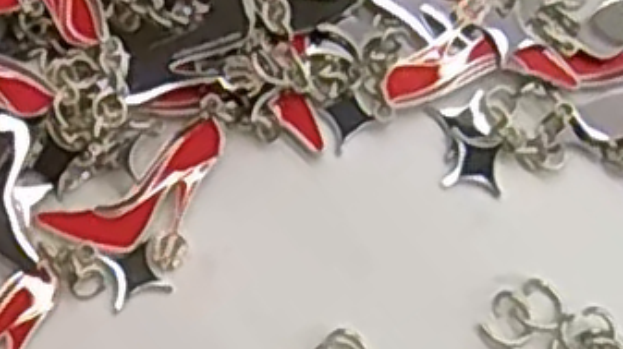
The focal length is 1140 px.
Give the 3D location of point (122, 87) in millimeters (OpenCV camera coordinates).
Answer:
(-45, -21, 266)

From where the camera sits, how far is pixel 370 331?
0.262 metres

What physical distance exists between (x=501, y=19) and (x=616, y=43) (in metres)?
0.030

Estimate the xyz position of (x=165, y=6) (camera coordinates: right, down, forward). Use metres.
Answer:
(-0.036, -0.042, 0.279)

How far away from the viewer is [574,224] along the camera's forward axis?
0.276 m

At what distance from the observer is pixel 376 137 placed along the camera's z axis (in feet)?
0.911

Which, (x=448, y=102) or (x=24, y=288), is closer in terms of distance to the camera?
(x=24, y=288)

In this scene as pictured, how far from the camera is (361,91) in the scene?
0.276 metres

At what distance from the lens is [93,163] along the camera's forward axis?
0.262 metres

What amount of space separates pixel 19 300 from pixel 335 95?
0.292 ft

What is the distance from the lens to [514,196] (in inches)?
10.89

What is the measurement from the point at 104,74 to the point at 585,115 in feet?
0.380

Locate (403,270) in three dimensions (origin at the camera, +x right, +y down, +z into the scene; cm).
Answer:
(2.2, 2.2, 26.8)

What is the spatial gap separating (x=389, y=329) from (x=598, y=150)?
0.068 metres

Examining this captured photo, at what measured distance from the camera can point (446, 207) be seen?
275 millimetres

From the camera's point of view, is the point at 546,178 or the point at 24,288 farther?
the point at 546,178

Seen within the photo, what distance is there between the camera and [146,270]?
0.847ft

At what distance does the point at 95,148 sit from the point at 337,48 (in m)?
0.063

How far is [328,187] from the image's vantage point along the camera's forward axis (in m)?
0.273

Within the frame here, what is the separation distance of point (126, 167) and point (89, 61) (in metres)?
0.027
